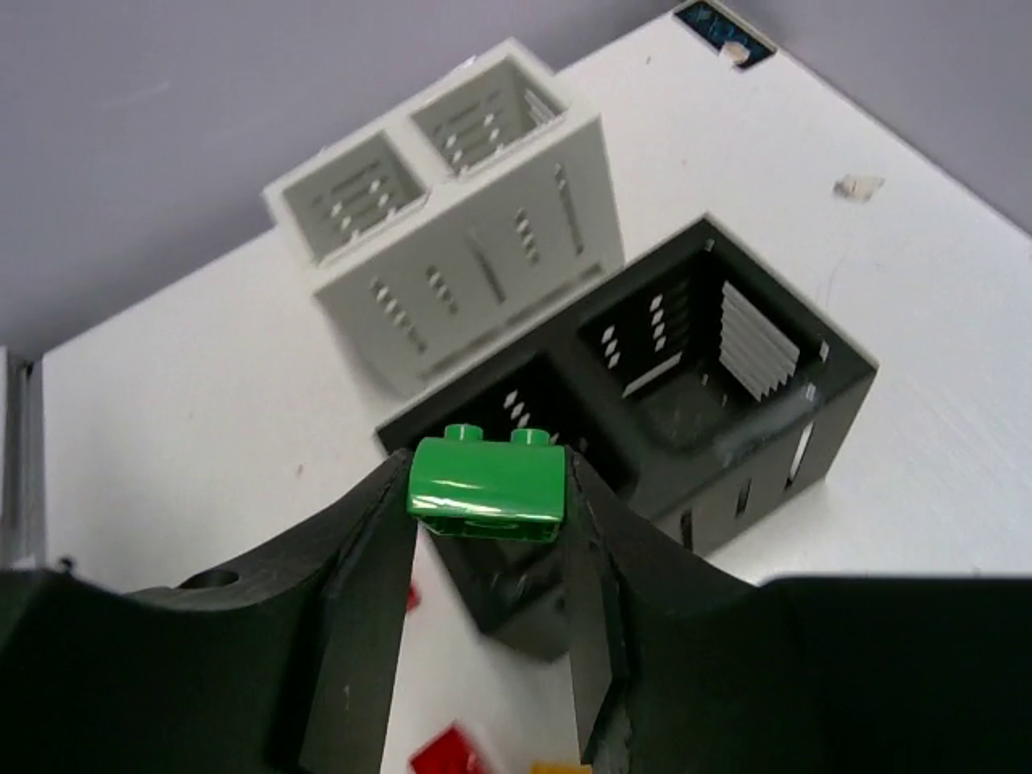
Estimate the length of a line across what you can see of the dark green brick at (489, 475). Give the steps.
Real size: about 2.0 cm
Edge pixels: (482, 537), (493, 442)
Size in pixels = sqrt((493 - 482)^2 + (537 - 442)^2) = 96 px
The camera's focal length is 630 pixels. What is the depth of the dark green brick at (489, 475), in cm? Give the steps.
Distance from the camera = focal length * real size / size in pixels = 630 * 2.0 / 96 = 13.1 cm
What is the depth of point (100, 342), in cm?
57.0
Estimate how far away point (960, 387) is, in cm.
35.9
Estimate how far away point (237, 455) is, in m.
0.47
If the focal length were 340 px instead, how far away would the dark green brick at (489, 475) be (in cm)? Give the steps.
Distance from the camera = focal length * real size / size in pixels = 340 * 2.0 / 96 = 7.1 cm
